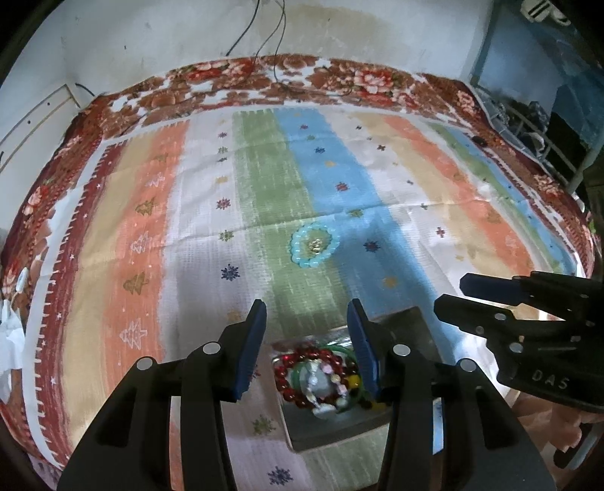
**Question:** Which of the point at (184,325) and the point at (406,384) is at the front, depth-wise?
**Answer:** That would be the point at (406,384).

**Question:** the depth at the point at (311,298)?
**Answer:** Looks like 0.263 m.

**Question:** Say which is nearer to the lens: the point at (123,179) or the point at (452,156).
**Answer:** Looks like the point at (123,179).

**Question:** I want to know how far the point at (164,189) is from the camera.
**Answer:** Maybe 0.336 m.

